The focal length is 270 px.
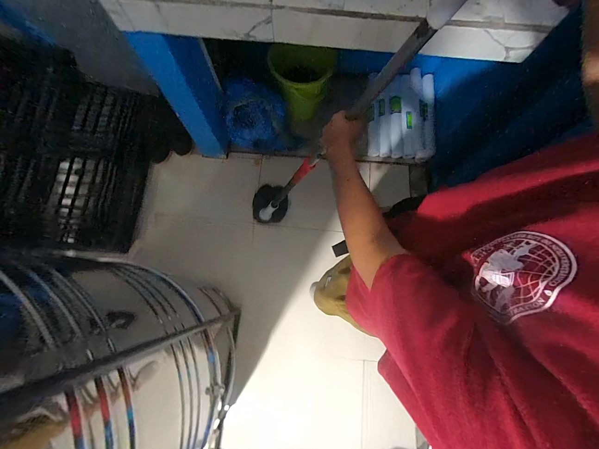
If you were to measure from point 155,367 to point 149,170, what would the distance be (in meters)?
1.148

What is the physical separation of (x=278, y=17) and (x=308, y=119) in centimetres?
77.9

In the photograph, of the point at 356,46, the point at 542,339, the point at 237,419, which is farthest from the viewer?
the point at 237,419

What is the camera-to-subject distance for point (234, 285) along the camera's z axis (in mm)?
1492

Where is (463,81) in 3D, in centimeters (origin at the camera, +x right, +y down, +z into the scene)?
(74.6, -65.2, 121.2)

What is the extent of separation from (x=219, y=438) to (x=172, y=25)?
1545 millimetres

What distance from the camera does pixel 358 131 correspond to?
1.610 m

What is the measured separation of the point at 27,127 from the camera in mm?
1225

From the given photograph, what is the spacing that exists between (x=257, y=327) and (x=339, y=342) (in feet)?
1.588

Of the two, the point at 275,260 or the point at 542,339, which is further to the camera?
the point at 275,260

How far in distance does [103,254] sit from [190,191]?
0.550 meters

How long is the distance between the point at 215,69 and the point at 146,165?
2.337 ft

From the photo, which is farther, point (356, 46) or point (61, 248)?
point (61, 248)

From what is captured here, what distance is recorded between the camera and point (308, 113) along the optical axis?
1462 mm

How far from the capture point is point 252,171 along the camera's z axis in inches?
64.35

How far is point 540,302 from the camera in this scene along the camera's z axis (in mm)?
168

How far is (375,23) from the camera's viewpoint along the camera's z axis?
2.349 ft

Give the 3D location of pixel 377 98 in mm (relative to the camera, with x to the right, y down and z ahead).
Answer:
(449, -728, 1543)

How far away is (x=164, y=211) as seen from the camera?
1500 millimetres

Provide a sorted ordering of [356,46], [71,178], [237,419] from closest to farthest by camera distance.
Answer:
[356,46] → [237,419] → [71,178]

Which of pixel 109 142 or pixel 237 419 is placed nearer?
pixel 237 419

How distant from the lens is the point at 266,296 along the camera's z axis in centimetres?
154.4

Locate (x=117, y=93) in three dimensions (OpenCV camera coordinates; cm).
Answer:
(-94.5, -67.8, 138.2)
